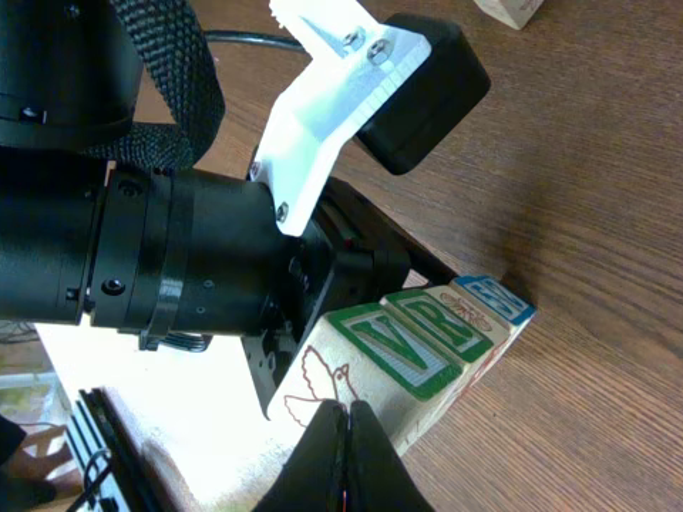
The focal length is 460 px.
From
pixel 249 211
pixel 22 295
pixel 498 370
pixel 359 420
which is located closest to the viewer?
pixel 359 420

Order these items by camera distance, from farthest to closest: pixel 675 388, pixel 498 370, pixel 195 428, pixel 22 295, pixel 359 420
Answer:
1. pixel 195 428
2. pixel 498 370
3. pixel 675 388
4. pixel 22 295
5. pixel 359 420

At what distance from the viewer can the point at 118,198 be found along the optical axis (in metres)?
0.130

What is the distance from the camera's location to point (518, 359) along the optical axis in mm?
220

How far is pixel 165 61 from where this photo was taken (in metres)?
0.097

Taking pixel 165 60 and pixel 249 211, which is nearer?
pixel 165 60

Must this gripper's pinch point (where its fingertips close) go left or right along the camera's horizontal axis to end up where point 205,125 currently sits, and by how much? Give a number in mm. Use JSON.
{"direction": "left", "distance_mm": 35}

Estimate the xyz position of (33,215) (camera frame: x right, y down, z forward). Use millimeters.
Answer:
(-80, -11, 120)

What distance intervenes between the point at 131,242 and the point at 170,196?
0.72 inches

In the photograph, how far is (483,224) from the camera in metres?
0.240

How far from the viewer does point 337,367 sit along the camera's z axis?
0.385 ft

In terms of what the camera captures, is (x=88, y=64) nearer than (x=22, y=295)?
Yes

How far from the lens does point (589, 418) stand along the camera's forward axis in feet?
0.650

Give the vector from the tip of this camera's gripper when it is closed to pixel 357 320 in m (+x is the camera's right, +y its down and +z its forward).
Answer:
(0.004, -0.017, 0.030)

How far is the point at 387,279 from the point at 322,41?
7.9cm

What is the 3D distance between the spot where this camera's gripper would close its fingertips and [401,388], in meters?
0.018

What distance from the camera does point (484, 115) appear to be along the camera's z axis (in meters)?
0.247

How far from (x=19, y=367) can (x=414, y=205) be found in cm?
263.3

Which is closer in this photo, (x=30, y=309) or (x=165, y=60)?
(x=165, y=60)

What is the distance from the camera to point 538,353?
0.215m

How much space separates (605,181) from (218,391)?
0.987 ft

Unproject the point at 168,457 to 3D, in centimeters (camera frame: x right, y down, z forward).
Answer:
(-14.9, 17.4, 39.8)

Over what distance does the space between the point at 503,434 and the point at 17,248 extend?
0.210 meters

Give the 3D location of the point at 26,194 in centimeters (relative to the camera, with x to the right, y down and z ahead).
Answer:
(-8.2, -1.6, 12.0)

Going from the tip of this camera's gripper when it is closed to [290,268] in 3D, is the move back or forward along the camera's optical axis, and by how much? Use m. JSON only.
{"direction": "forward", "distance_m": 0.057}

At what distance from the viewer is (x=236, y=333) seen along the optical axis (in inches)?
6.25

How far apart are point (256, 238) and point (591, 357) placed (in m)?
0.154
